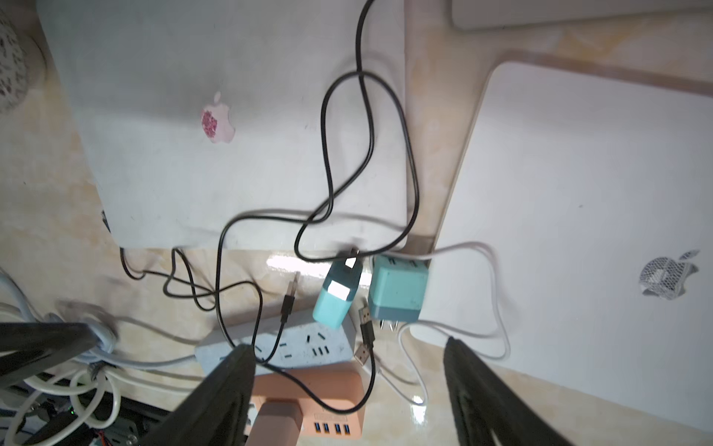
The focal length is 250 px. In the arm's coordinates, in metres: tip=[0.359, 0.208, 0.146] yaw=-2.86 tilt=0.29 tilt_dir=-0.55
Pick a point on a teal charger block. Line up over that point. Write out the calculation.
Teal charger block: pixel (399, 277)
Spot straight below the gripper: (378, 245)
Gap right in the image ≈ 0.018 m
Gap up in the image ≈ -0.020 m
Image right, in the arm's axes = (cos(yaw), sin(yaw)) = (cos(-2.86), sin(-2.86)) = (-0.961, -0.278)
Image up, in the arm's axes = (-sin(yaw), cos(yaw)) = (0.278, -0.961)
Move = gap right * image right + gap up * image up = 0.018 * (-0.961, -0.278) + (-0.020) * (0.278, -0.961) = (-0.023, 0.014) m
New position = tip + move = (0.359, 0.208) + (-0.023, 0.014) = (0.336, 0.222) m
Distance to move = sqrt((-0.023)^2 + 0.014^2) = 0.027 m
Lined up already (within 0.02 m)? 0.027 >= 0.02, so no
